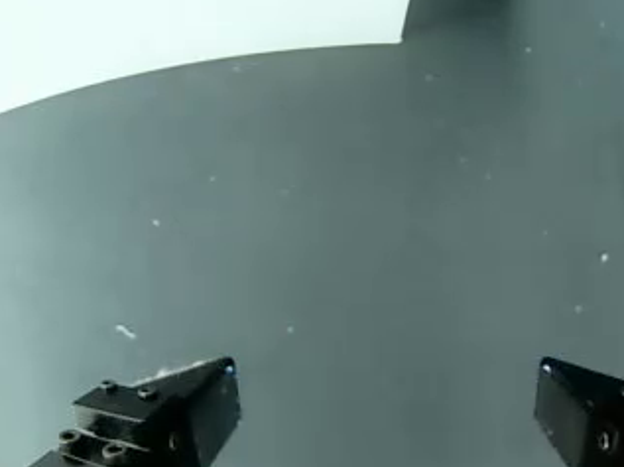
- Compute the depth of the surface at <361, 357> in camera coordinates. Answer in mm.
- about 232 millimetres
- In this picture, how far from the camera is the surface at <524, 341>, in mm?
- about 223 millimetres
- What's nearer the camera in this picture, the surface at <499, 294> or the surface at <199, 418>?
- the surface at <199, 418>
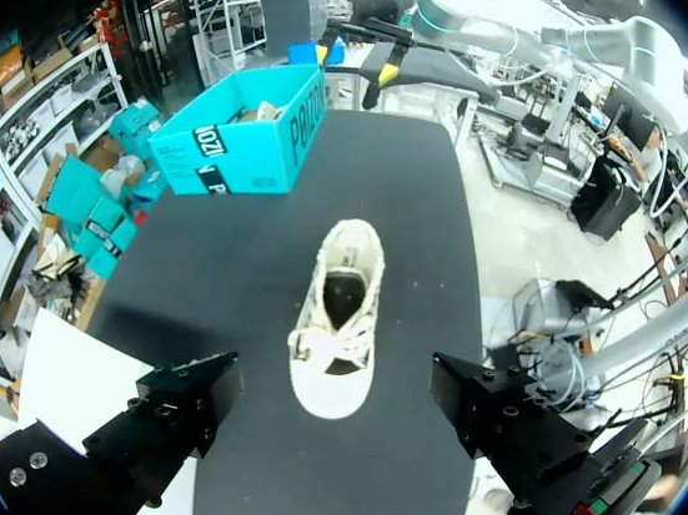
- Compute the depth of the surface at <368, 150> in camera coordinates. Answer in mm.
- about 577 millimetres
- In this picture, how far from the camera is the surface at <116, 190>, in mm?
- about 1197 millimetres
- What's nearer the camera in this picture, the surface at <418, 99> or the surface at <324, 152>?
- the surface at <324, 152>
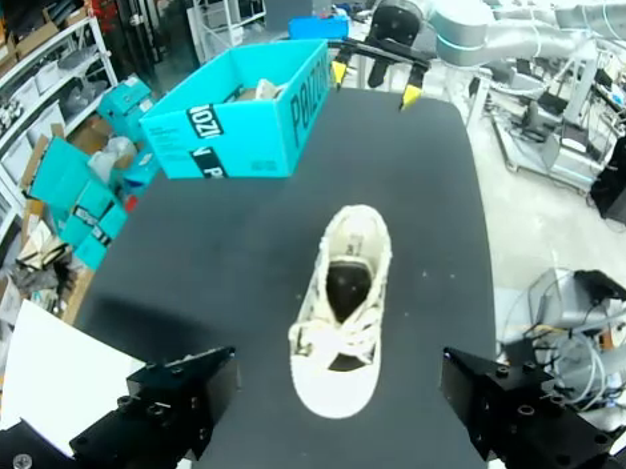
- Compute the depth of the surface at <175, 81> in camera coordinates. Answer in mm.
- about 2666 millimetres
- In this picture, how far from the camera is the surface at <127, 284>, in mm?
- about 389 millimetres
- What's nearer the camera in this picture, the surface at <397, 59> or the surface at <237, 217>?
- the surface at <397, 59>
